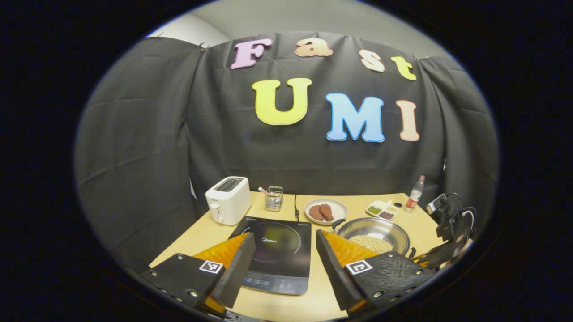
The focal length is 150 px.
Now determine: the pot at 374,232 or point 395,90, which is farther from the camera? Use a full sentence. Of the two, the pot at 374,232 and point 395,90, the farther is point 395,90.
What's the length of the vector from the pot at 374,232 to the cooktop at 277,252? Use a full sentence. A straight line from the pot at 374,232 to the cooktop at 277,252 would be 38.4 centimeters long.
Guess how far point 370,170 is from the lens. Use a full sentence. From the viewpoint of this photo, point 370,170 is 79.8 centimeters away.
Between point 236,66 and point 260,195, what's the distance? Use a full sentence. The real-world distance between point 236,66 and point 260,195 is approximately 100.8 centimeters.
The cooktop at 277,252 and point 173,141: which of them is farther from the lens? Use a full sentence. Comparing the cooktop at 277,252 with point 173,141, the object at greater depth is point 173,141.
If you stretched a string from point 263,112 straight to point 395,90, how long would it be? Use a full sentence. Taking depth into account, point 263,112 and point 395,90 are 91.3 centimeters apart.
